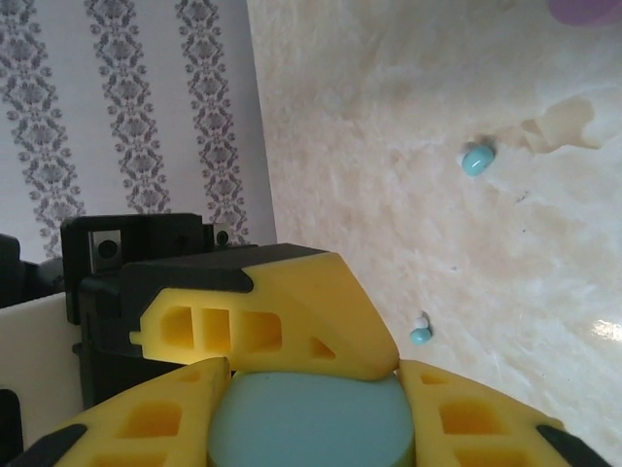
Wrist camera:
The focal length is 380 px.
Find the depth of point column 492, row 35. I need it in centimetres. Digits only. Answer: 23.1
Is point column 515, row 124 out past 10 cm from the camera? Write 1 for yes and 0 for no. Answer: 1
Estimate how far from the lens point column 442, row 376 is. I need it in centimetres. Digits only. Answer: 8.0
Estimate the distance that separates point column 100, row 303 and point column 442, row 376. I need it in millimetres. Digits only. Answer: 90
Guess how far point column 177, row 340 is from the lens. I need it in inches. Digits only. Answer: 3.8
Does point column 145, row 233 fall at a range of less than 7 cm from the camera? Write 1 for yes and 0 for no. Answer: 0
